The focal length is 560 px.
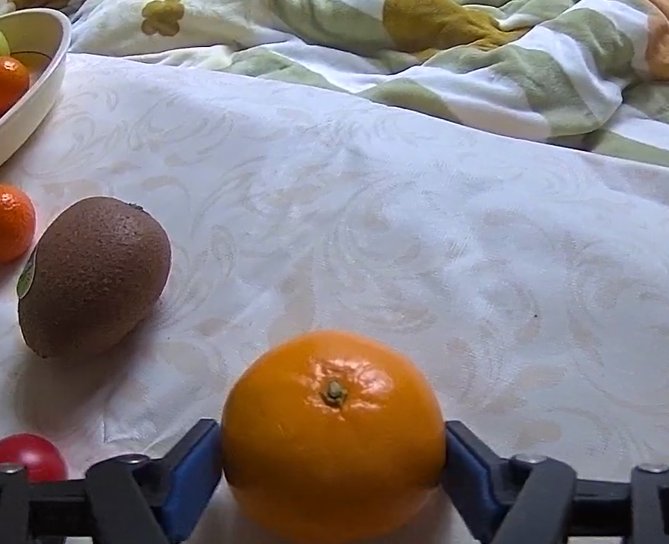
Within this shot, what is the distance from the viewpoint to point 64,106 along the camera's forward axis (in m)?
0.290

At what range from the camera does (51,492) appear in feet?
0.269

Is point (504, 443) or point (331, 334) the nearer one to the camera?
point (331, 334)

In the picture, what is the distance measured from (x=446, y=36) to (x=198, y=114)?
0.389 metres

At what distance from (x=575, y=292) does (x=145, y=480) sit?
0.509 feet

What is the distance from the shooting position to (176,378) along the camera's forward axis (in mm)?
181

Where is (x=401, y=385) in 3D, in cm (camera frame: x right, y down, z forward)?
(1.5, 2.5, 12.1)

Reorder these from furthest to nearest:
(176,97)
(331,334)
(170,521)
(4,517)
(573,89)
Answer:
(573,89)
(176,97)
(331,334)
(170,521)
(4,517)

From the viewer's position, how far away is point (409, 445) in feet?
0.378

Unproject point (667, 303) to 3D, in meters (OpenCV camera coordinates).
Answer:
(0.122, 0.010, 0.180)

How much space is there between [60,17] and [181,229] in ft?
0.631

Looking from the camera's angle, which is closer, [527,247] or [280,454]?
[280,454]

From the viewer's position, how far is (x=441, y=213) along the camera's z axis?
214mm

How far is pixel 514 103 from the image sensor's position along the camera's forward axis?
0.441 m

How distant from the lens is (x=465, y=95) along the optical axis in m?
0.438

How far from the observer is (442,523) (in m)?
0.146

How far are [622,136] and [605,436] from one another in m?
0.447

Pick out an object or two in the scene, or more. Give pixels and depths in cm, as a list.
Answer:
- large orange [332, 435]: 11.2 cm
